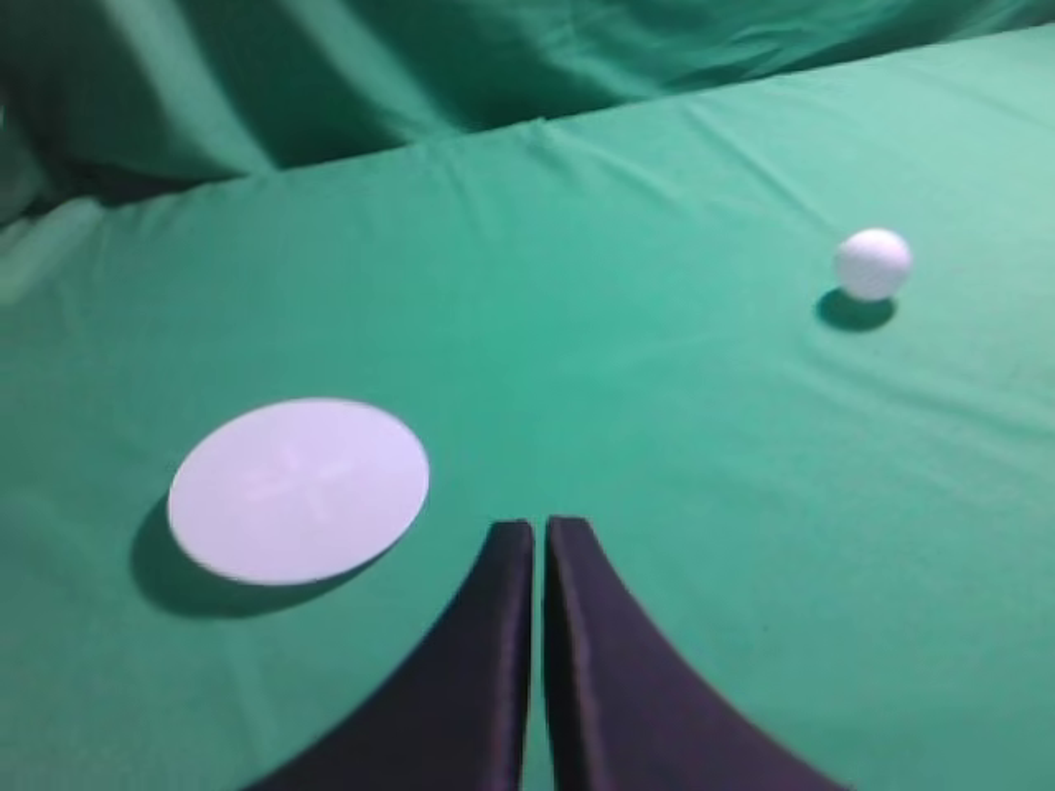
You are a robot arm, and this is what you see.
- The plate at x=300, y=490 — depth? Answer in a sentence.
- I'd estimate 38.7 centimetres.
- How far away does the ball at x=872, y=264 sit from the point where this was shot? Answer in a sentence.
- The camera is 45.2 centimetres from the ball at x=872, y=264.
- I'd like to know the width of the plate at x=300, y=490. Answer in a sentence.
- I'd estimate 12.0 centimetres.
